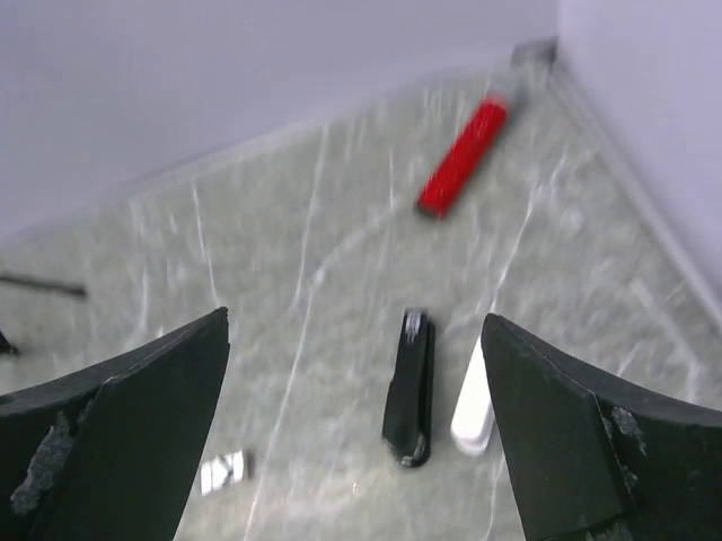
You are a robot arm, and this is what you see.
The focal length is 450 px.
range to the spot at pixel (240,203) (centimeters) = 67.3
the spot at pixel (88,38) camera depth (centimeters) = 58.2
the spot at pixel (253,481) distance from the spot at pixel (240,203) (centimeters) = 39.4
the spot at pixel (128,463) vs the spot at pixel (253,481) farther = spot at pixel (253,481)
farther from camera (the spot at pixel (487,419) vs the spot at pixel (463,106)) = spot at pixel (463,106)
the spot at pixel (361,461) depth value (centimeters) = 43.3
dist the spot at pixel (88,38) to the spot at pixel (361,461) (centimeters) = 63.1
